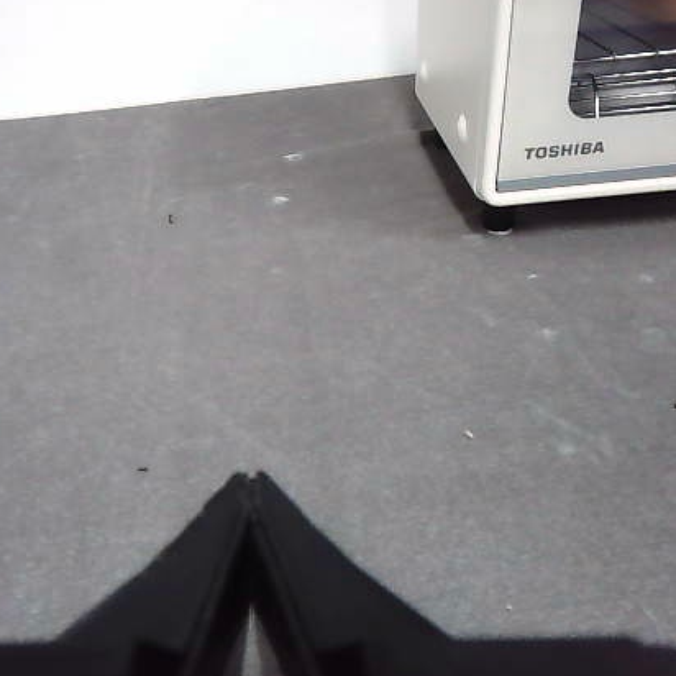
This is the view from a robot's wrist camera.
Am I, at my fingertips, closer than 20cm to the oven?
no
